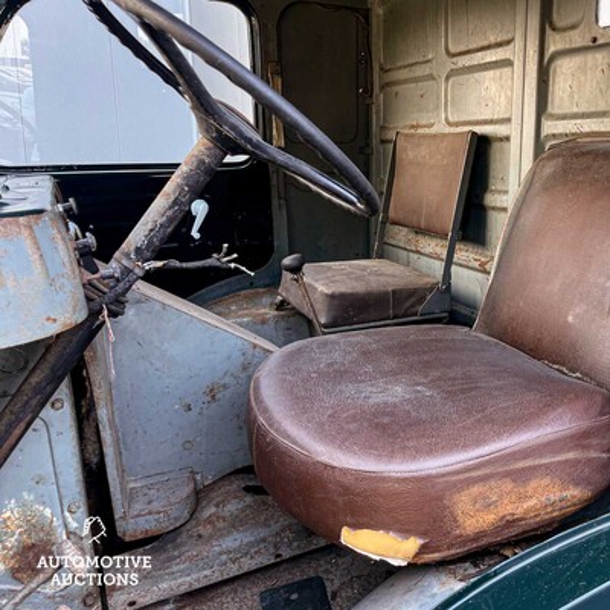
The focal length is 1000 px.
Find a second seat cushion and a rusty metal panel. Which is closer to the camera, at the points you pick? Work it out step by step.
Second seat cushion: pixel (426, 439), depth ≈ 123.3 cm
Rusty metal panel: pixel (171, 407), depth ≈ 156.0 cm
Depths: 123.3 < 156.0
Answer: second seat cushion
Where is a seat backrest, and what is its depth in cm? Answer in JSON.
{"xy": [603, 258], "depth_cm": 149.2}
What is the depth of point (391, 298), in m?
2.197
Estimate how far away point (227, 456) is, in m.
1.618
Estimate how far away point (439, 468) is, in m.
1.202
